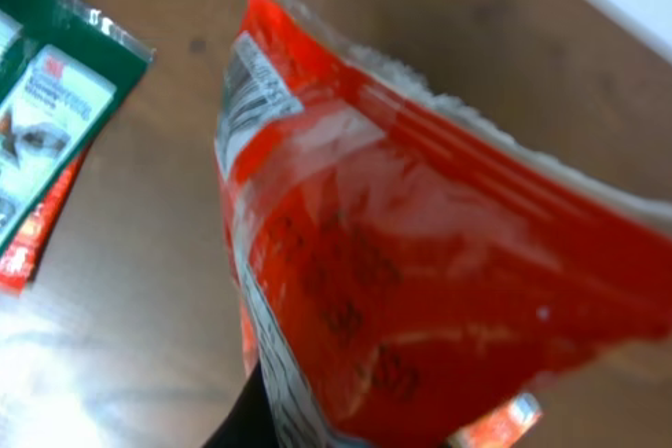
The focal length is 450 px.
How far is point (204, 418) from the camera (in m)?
0.376
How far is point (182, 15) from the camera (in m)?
0.383
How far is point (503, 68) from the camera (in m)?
0.458
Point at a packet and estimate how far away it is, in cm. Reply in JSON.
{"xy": [28, 62], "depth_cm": 33.8}
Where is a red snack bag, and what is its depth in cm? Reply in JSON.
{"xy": [11, 275], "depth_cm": 33.7}
